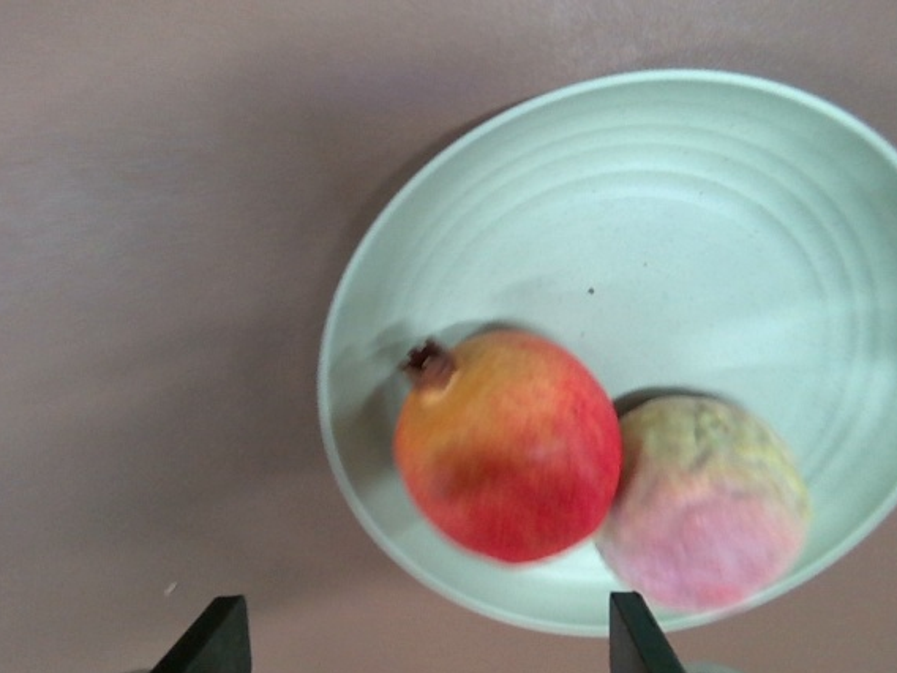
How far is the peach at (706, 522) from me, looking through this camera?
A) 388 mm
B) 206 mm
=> B
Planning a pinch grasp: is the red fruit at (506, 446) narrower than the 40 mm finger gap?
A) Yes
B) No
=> B
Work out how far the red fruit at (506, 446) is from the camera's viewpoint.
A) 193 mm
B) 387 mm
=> A
